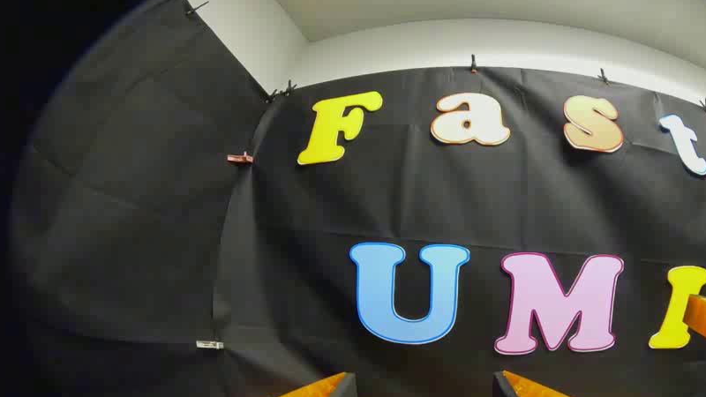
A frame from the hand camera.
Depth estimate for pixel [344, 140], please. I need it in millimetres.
978 mm
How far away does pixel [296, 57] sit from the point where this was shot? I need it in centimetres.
138.8 cm
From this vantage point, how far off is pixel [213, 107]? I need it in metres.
0.946 m
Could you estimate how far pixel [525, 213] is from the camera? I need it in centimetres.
64.5 cm
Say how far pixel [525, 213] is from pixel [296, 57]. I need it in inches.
56.8 in
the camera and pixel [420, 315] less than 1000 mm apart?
yes
